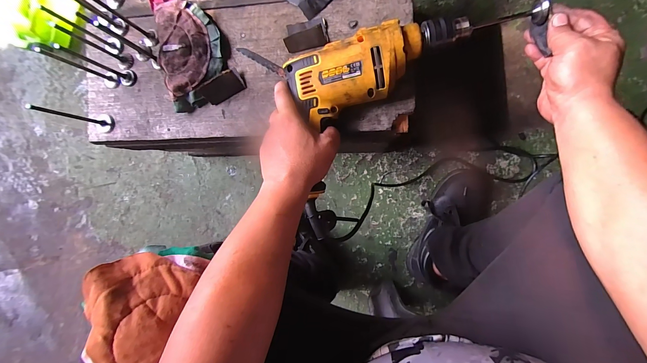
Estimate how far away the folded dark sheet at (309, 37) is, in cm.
39.4
